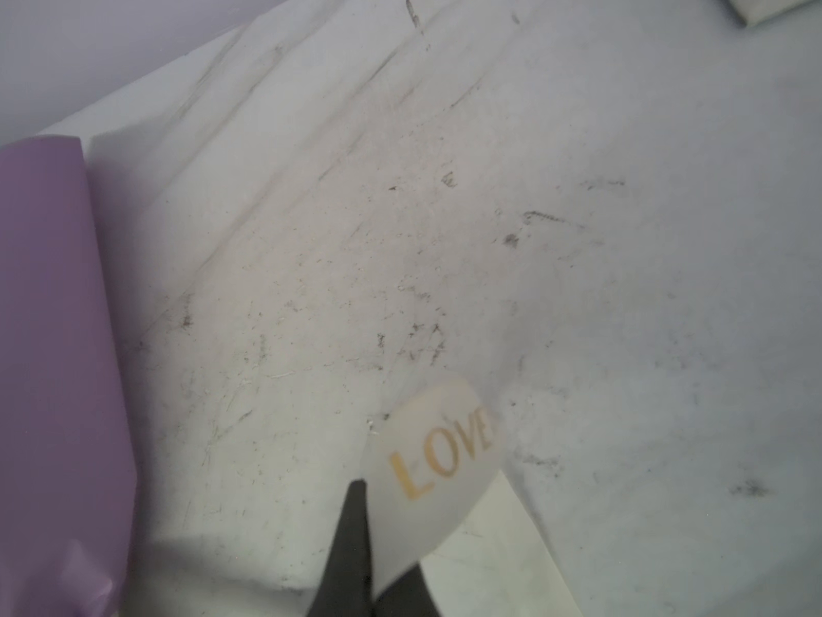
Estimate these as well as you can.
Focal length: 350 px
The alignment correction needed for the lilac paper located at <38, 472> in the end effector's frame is 16 cm to the left and 6 cm down.
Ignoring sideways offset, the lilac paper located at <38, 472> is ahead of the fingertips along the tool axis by 6 cm.
